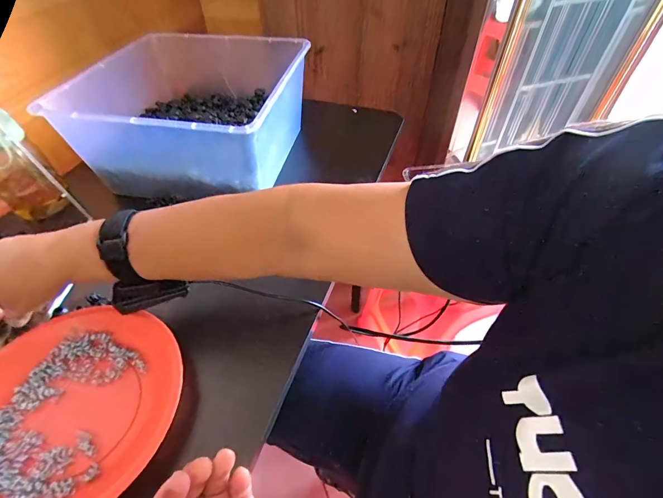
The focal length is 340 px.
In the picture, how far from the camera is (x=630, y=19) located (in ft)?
2.27

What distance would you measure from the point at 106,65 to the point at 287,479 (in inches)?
41.98

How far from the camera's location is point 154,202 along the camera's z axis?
51.9cm

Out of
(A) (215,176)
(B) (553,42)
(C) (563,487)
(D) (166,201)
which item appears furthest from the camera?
(B) (553,42)

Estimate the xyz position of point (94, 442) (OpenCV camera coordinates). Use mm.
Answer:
(-209, 171, 303)

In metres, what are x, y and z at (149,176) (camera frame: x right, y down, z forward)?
(-0.258, -0.102, 0.485)

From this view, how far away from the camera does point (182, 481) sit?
0.23m

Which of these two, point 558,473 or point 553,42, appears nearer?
point 558,473

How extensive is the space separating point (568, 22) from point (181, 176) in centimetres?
77.8

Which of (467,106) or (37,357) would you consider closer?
(37,357)

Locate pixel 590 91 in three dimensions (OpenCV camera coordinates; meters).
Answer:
(0.623, -0.378, 0.825)

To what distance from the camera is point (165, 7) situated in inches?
30.31

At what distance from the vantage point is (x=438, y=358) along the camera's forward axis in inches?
19.07

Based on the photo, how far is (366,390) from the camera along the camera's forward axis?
49.4cm

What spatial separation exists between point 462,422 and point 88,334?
14.43 inches

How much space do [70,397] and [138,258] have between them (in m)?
0.15

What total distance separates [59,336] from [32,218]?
0.807ft

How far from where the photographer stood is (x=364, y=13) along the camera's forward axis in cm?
65.0

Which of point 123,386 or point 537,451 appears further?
point 123,386

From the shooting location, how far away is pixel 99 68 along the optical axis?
20.25 inches

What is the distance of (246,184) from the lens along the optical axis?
46.8 centimetres

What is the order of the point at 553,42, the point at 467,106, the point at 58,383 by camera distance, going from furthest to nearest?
the point at 467,106, the point at 553,42, the point at 58,383

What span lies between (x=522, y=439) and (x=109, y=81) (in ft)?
2.22
